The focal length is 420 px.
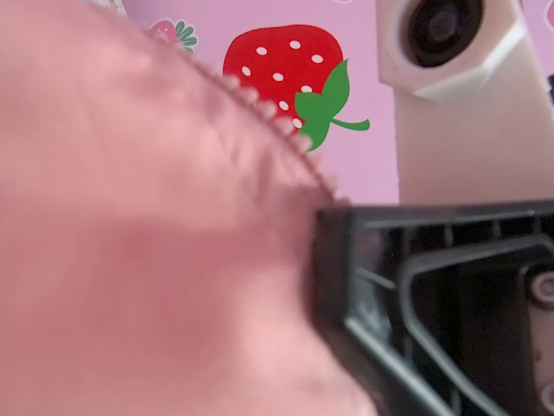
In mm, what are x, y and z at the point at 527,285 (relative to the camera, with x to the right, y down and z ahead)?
(53, 17, 98)

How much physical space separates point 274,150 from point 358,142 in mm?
581

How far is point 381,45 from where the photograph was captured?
145 millimetres

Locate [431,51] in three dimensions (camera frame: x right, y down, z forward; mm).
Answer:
(44, -41, 138)

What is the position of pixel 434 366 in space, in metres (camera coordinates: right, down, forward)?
(0.023, 0.022, 0.063)

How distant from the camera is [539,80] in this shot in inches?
5.04

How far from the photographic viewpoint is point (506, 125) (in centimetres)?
12.9

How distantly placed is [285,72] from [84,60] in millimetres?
615

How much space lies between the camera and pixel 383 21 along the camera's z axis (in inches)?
5.72

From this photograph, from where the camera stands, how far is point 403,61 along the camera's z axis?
0.464 ft

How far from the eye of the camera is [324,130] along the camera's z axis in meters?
0.631

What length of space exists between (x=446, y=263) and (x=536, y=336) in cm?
4.1

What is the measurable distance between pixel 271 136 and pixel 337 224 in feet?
0.045

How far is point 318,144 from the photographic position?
0.633 metres

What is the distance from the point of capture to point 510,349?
3.57 inches

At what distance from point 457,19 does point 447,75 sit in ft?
0.051

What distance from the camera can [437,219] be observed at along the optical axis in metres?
0.072

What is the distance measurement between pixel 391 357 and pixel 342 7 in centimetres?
62.3
